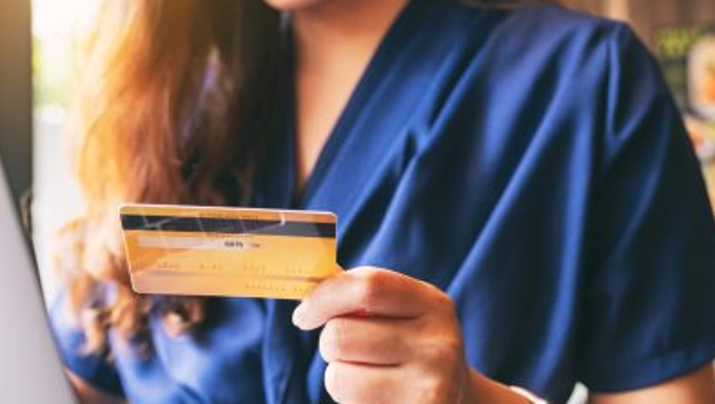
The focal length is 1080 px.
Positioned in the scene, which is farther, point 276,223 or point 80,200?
point 80,200

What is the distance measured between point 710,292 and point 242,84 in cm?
52

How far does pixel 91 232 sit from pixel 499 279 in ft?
1.51

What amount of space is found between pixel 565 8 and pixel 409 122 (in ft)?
0.71

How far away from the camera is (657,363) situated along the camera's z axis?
89 centimetres

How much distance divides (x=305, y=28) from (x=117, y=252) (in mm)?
307

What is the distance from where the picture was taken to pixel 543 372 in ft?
3.04

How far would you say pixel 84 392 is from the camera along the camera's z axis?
117 cm

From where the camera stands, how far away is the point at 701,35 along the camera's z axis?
428 centimetres

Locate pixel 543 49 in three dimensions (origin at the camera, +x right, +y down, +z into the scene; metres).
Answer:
(0.17, -0.14, 1.01)

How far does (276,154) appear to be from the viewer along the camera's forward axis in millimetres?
1098

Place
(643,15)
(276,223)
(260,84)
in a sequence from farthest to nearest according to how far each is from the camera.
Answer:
(643,15) > (260,84) > (276,223)

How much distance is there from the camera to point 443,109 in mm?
996

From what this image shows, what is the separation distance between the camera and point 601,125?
961 mm

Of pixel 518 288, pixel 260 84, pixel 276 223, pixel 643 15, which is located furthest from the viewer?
pixel 643 15

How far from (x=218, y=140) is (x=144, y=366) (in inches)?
9.4

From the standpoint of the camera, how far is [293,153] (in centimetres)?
108

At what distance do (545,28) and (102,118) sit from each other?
475 millimetres

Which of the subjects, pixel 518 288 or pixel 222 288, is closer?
pixel 222 288

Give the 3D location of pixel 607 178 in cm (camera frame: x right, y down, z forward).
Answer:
(22, -2, 96)

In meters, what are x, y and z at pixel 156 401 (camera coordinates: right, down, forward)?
(-0.20, 0.19, 1.05)

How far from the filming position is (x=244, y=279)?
0.53 metres

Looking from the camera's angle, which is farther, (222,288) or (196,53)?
(196,53)
